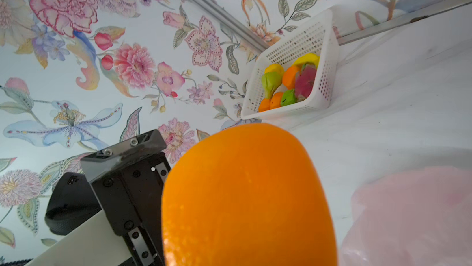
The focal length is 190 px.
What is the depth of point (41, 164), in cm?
54.4
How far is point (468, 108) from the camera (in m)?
0.303
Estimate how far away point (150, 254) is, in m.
0.181
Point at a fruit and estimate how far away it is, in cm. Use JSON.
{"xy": [287, 84], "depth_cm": 63.5}
